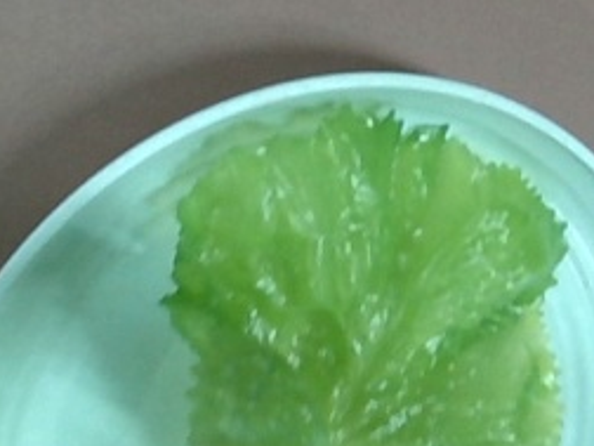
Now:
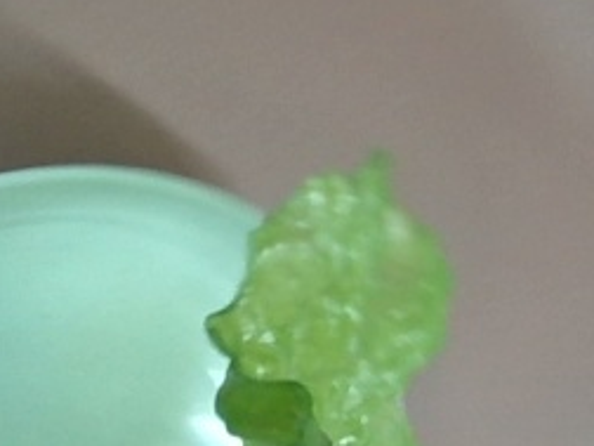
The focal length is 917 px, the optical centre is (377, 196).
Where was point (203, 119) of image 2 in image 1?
[509, 9]
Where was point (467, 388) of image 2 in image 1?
out of view
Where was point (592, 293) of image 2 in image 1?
out of view
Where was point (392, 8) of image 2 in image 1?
out of view
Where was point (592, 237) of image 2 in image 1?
out of view
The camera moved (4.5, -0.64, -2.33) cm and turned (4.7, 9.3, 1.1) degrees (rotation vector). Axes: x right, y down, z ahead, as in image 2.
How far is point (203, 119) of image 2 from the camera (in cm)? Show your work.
In image 1: (509, 9)
Lens distortion: small
Without the rotation = (509, 9) rotated by (-4.7, -9.3, -1.1) degrees = (356, 87)
Shift in x = 356 - 203 = 153 px
Pixels from centre = 356 - 377 = -21 px
Depth = (focal length * move right - pixels from centre * move ahead) / shift = (917 * 4.5 - (-21) * (-2.33)) / 153 = (4126.5 - 48.93) / 153 = 4077.57 / 153 = 26.7 cm
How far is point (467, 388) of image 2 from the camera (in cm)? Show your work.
In image 1: out of view, so can't triangulate
Estimated depth ~ 32.9 cm
